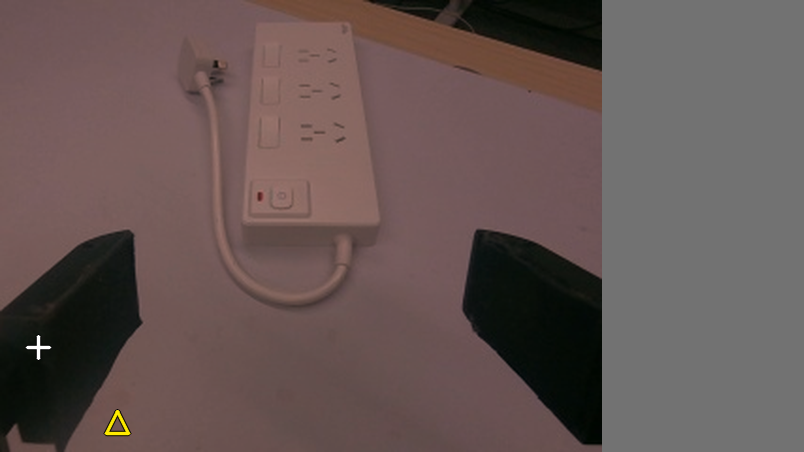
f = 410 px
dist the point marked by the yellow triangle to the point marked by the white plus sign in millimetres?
178 mm
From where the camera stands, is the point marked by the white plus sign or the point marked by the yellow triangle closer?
the point marked by the white plus sign
